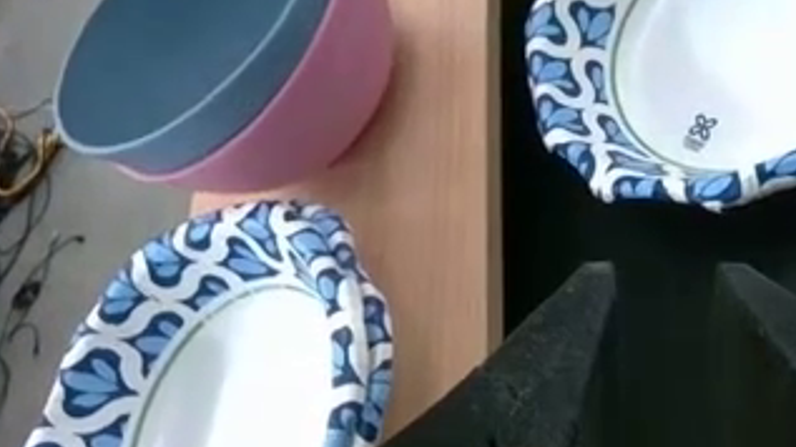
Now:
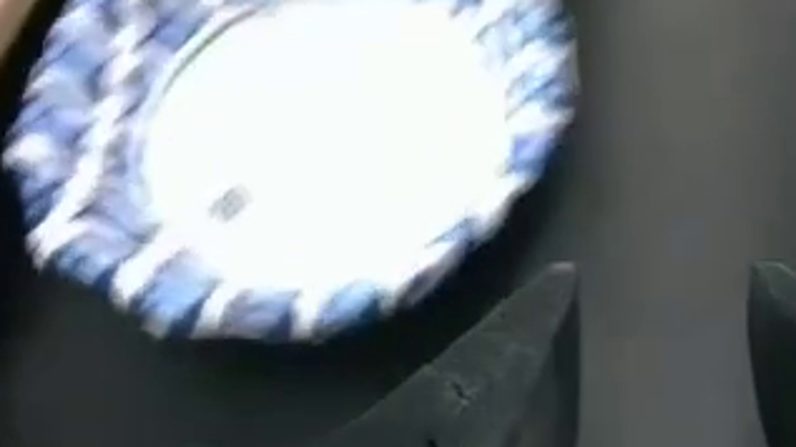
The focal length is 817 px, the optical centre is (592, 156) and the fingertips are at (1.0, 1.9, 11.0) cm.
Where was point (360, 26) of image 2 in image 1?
out of view
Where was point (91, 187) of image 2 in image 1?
[605, 148]
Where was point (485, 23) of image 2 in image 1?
out of view
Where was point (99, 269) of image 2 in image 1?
[649, 190]
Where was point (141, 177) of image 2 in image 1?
[632, 131]
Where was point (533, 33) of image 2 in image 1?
out of view
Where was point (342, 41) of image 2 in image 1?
out of view
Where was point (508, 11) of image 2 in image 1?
out of view
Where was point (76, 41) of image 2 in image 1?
[546, 55]
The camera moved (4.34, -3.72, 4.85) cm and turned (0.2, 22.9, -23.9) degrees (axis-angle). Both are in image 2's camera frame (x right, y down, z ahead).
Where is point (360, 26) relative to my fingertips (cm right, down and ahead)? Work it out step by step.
Match in image 1: out of view, so can't triangulate
Estimated depth ≈ 33.3 cm
Right of the camera = (x - centre x) · depth / focal length = (360 - 592) · 33.3 / 817 = -9.5 cm
Down from the camera = (y - centre y) · depth / focal length = (26 - 156) · 33.3 / 817 = -5.3 cm
From the fingertips = (right, down, depth) - fingertips = (-9.5, -5.3, 33.3) - (1.0, 1.9, 11.0) = (-10.5, -7.2, 22.3) cm
Between the fingers? no
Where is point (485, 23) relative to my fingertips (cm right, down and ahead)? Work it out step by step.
Match in image 1: out of view, so can't triangulate
Estimated depth ≈ 31.3 cm
Right of the camera = (x - centre x) · depth / focal length = (485 - 592) · 31.3 / 817 = -4.1 cm
Down from the camera = (y - centre y) · depth / focal length = (23 - 156) · 31.3 / 817 = -5.1 cm
From the fingertips = (right, down, depth) - fingertips = (-4.1, -5.1, 31.3) - (1.0, 1.9, 11.0) = (-5.1, -7.0, 20.3) cm
Between the fingers? no
